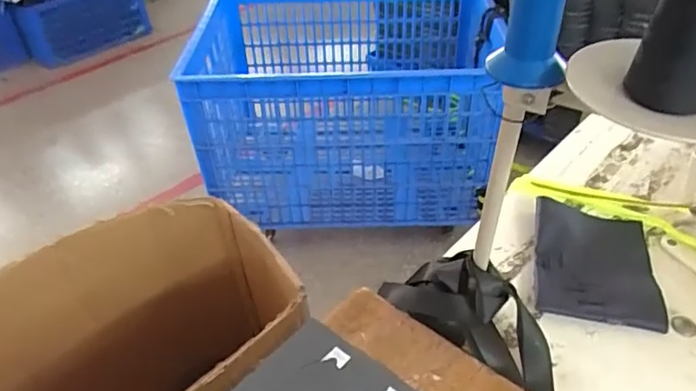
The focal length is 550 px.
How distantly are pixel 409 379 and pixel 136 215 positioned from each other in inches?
26.84

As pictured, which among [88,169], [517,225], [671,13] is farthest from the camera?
[88,169]

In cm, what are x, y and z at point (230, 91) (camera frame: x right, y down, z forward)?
(-30.5, -26.9, 142.1)

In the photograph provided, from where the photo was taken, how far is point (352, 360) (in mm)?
539

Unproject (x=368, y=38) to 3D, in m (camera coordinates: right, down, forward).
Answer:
(0.077, -0.588, 2.059)

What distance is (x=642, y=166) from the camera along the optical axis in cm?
76.2

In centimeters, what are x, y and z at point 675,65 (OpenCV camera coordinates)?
(19.6, -7.8, 32.9)

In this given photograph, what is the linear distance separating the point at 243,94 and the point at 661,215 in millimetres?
1039

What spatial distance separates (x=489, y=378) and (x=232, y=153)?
4.178ft

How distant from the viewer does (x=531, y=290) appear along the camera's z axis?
23.99 inches

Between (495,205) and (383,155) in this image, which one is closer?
(495,205)

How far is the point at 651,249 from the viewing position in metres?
0.649

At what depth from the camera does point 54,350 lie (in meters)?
1.040

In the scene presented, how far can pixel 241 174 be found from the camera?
1911 mm

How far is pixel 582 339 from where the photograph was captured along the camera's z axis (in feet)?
1.832

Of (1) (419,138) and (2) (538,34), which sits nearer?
(2) (538,34)

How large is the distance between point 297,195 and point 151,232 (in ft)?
2.270

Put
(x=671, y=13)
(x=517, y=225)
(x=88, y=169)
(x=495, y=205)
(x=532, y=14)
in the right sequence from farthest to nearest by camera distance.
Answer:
(x=88, y=169)
(x=517, y=225)
(x=495, y=205)
(x=532, y=14)
(x=671, y=13)

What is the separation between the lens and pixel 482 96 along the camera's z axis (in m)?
1.325

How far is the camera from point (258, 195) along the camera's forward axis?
72.54 inches

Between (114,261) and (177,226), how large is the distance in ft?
0.426

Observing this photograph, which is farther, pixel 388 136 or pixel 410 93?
pixel 388 136

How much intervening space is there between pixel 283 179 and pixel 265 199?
0.317ft
